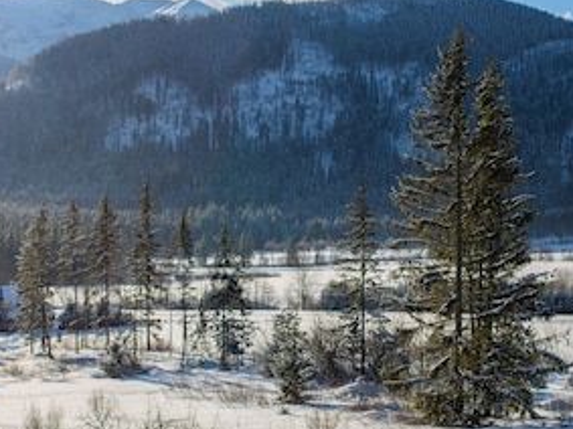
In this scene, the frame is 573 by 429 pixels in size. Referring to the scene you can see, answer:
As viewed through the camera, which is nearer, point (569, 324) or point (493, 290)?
point (493, 290)

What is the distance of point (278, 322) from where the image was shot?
39980 millimetres

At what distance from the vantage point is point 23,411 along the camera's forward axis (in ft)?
71.7

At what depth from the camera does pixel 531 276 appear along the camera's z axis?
17292 mm

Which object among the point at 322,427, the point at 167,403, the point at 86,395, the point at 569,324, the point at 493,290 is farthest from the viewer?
the point at 569,324

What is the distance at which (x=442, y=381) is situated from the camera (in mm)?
15780

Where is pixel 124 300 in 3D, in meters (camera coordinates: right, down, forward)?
(-14.42, 7.80, 62.37)

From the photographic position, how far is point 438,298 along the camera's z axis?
17.1 m

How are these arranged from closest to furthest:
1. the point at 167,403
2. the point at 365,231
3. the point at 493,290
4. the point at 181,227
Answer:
the point at 493,290, the point at 167,403, the point at 365,231, the point at 181,227

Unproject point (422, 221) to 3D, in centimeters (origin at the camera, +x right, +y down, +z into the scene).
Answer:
(344, 20, 1727)

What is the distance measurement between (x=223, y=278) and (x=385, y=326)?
14.1 meters

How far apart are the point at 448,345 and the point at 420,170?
16.8 ft

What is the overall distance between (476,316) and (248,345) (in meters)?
38.1

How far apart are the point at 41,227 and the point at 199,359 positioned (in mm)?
17516

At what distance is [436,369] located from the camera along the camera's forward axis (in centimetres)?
1608

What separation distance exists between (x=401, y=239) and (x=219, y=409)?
7.55m

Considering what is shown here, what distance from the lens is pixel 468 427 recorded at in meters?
14.9

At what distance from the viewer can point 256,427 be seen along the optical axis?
1558cm

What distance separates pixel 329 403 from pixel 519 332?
8341mm

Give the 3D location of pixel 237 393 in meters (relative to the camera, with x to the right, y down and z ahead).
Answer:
(-1.85, 6.96, 26.51)

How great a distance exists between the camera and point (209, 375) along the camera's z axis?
138ft

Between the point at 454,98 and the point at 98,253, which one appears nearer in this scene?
the point at 454,98

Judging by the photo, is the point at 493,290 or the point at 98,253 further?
the point at 98,253
